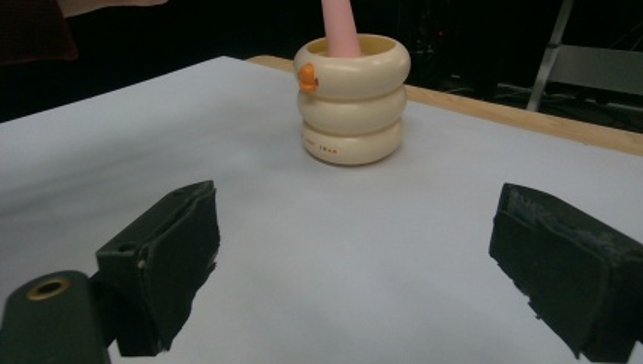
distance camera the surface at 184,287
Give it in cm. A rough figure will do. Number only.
8

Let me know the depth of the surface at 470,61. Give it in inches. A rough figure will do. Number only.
69

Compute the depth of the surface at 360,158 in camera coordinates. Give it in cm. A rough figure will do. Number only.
30

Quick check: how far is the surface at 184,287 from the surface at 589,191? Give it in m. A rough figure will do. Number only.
0.31

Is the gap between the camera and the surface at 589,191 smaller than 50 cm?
Yes.

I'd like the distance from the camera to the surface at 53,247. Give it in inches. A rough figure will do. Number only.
10

